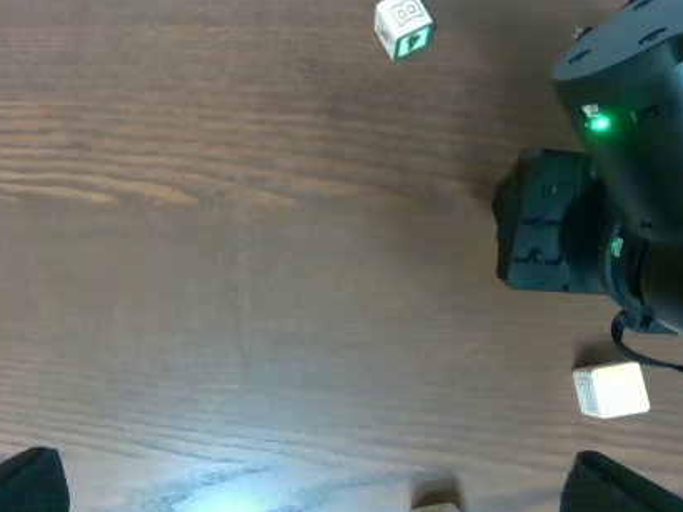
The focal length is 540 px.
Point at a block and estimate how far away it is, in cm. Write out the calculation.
Pixel: (610, 384)
Endpoints: (606, 363), (615, 416)
Size in pixels = √((615 − 606)² + (416 − 363)²) = 54 px
Physical size ≈ 3.2 cm
Depth = focal length × physical size ÷ size in pixels = 540 × 3.2 ÷ 54 = 32.0 cm
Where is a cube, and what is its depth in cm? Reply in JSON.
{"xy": [402, 19], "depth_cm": 37.2}
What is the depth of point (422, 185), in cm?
38.5
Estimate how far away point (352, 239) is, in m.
0.382
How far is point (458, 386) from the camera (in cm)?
36.3
